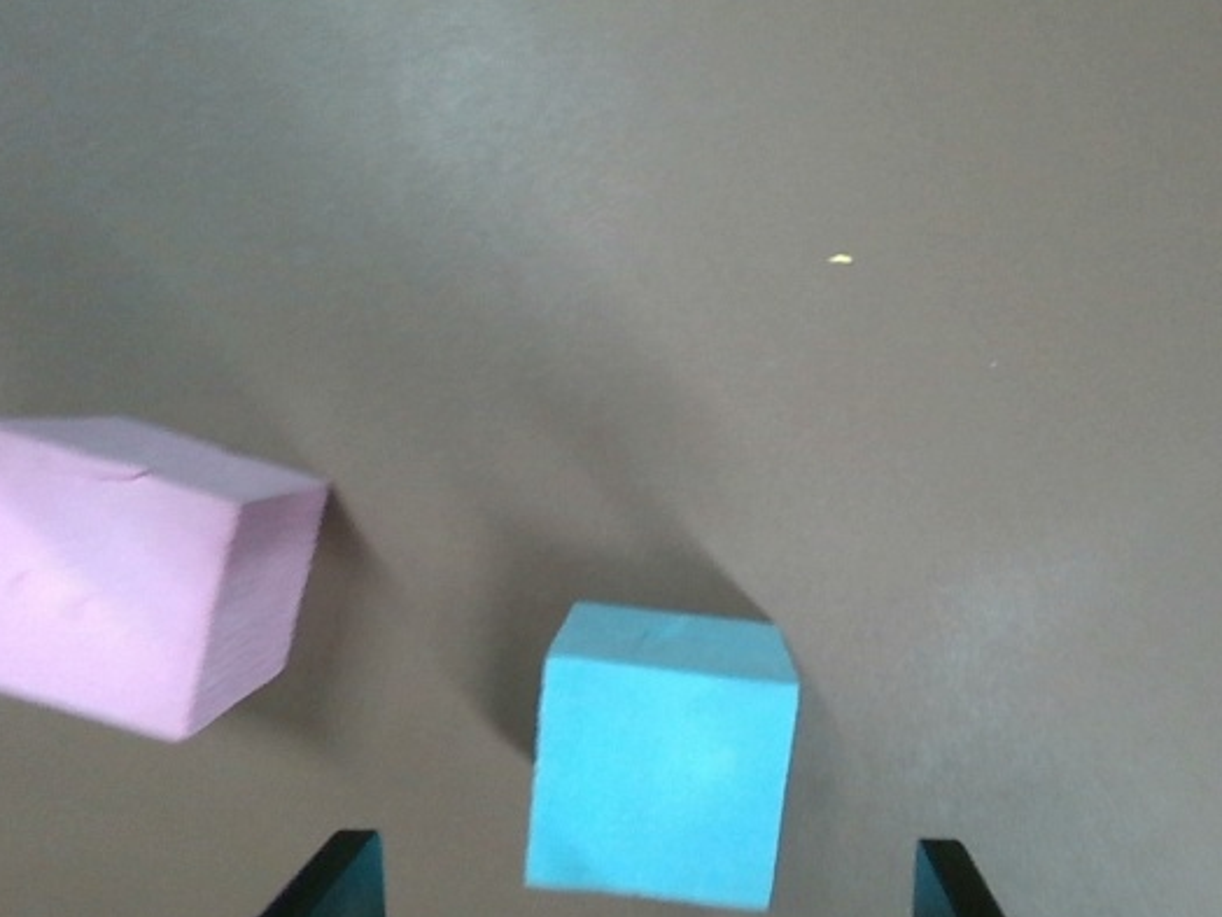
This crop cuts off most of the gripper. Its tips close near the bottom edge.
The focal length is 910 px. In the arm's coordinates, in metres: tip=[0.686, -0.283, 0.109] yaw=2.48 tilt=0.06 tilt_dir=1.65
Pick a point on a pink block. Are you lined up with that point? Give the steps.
Pink block: at (131, 568)
Spot straight below the gripper: (655, 774)
Error right in the image: about -0.119 m
Error up in the image: about 0.053 m
Image right, in the arm's axes = (cos(yaw), sin(yaw)) = (cos(2.48), sin(2.48)) = (-0.789, 0.614)
Image up, in the arm's axes = (-sin(yaw), cos(yaw)) = (-0.614, -0.789)
Move = error right * image right + error up * image up = -0.119 * (-0.789, 0.614) + 0.053 * (-0.614, -0.789) = (0.061, -0.115) m
Target = tip + move = (0.686, -0.283) + (0.061, -0.115) = (0.747, -0.398) m
Distance to move = sqrt(0.061^2 + (-0.115)^2) = 0.130 m
Lined up (within 0.02 m)? 0.130 >= 0.02, so no
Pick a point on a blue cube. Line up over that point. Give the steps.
Blue cube: at (665, 708)
Spot straight below the gripper: (655, 774)
Error right in the image: about 0.003 m
Error up in the image: about 0.016 m
Image right, in the arm's axes = (cos(yaw), sin(yaw)) = (cos(2.48), sin(2.48)) = (-0.789, 0.614)
Image up, in the arm's axes = (-sin(yaw), cos(yaw)) = (-0.614, -0.789)
Move = error right * image right + error up * image up = 0.003 * (-0.789, 0.614) + 0.016 * (-0.614, -0.789) = (-0.012, -0.011) m
Target = tip + move = (0.686, -0.283) + (-0.012, -0.011) = (0.674, -0.294) m
Distance to move = sqrt((-0.012)^2 + (-0.011)^2) = 0.016 m
Lined up before the move (within 0.02 m)? 0.016 < 0.02, so yes
